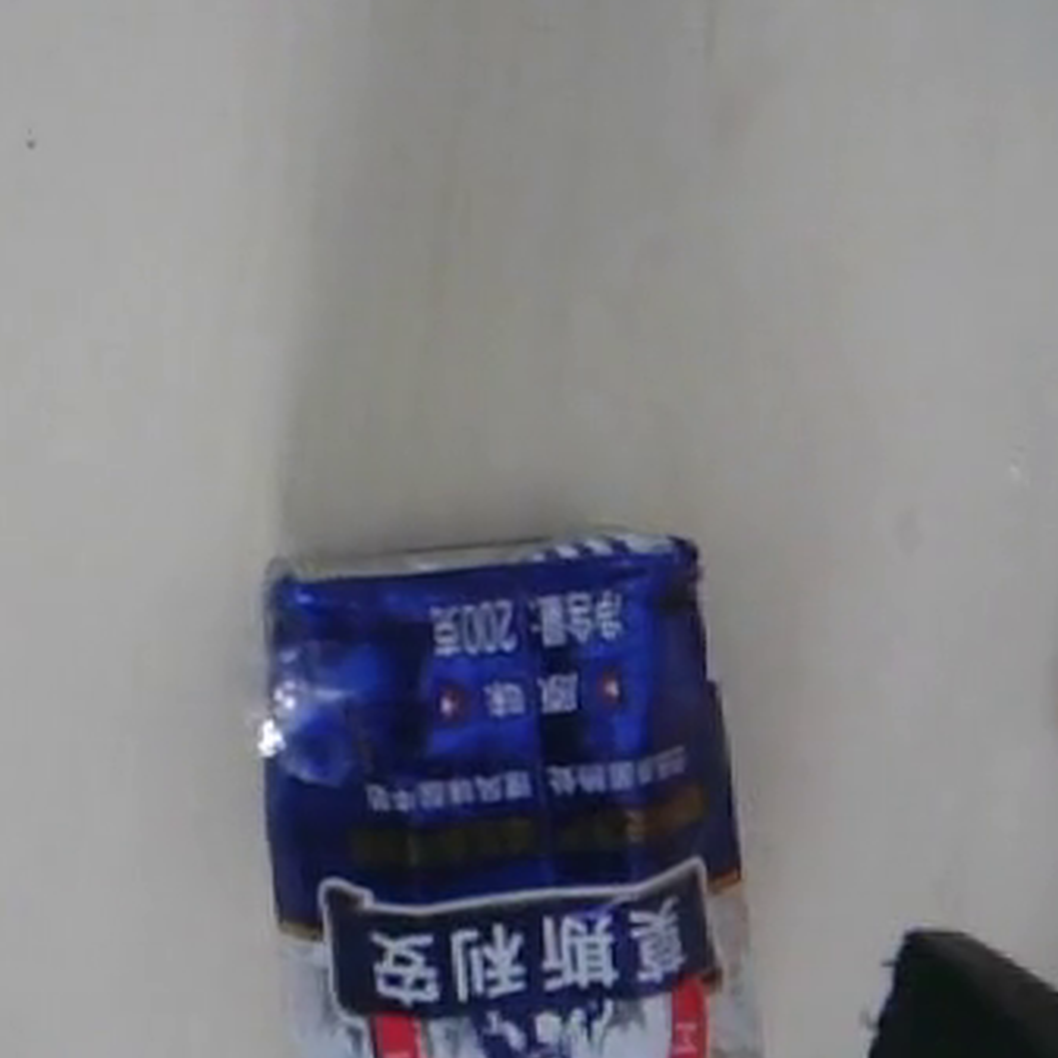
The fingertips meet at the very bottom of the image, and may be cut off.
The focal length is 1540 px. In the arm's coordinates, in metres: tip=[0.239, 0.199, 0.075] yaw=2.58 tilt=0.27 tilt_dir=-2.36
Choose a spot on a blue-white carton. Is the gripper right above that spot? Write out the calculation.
Blue-white carton: at (516, 943)
Spot straight below the gripper: (286, 871)
Gap right in the picture: about 0.024 m
Gap up in the picture: about -0.005 m
Picture right, in the arm's axes = (cos(yaw), sin(yaw)) = (cos(2.58), sin(2.58)) = (-0.846, 0.533)
Picture up, in the arm's axes = (-sin(yaw), cos(yaw)) = (-0.533, -0.846)
Move = gap right * picture right + gap up * picture up = 0.024 * (-0.846, 0.533) + (-0.005) * (-0.533, -0.846) = (-0.018, 0.017) m
Target = tip + move = (0.239, 0.199) + (-0.018, 0.017) = (0.221, 0.216) m
Distance to move = sqrt((-0.018)^2 + 0.017^2) = 0.025 m
Lined up (within 0.02 m)? 0.025 >= 0.02, so no
